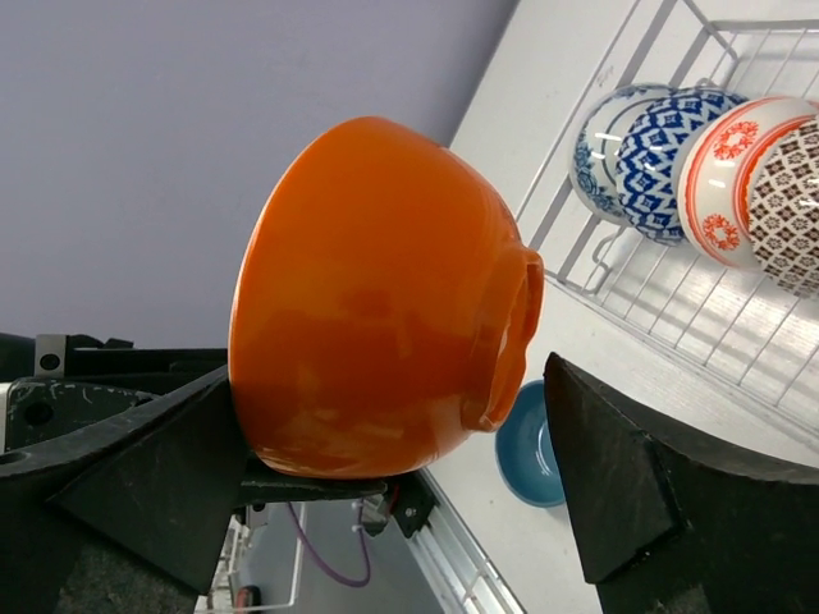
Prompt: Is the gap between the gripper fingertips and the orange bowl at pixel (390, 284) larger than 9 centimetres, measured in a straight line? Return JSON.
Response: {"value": false}

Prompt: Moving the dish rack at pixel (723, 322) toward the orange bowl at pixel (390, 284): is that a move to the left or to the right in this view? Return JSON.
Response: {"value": "left"}

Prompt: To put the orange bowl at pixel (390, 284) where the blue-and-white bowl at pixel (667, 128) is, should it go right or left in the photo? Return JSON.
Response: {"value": "right"}

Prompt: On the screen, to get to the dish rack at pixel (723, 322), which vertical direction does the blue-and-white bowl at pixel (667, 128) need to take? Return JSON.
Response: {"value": "down"}

